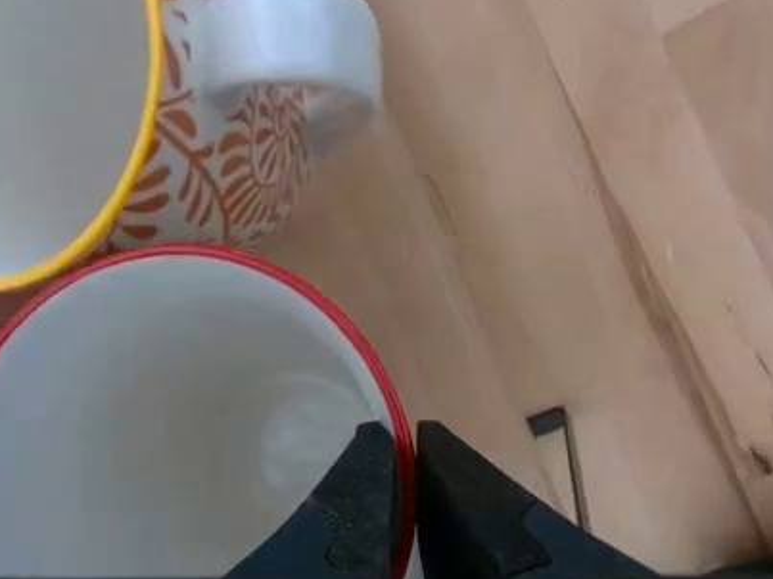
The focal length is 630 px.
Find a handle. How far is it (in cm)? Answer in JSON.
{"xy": [286, 37], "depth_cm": 10.6}
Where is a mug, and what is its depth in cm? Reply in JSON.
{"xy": [35, 117], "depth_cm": 14.1}
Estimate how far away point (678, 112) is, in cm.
29.8
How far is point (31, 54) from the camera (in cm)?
13.9
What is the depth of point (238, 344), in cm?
13.3
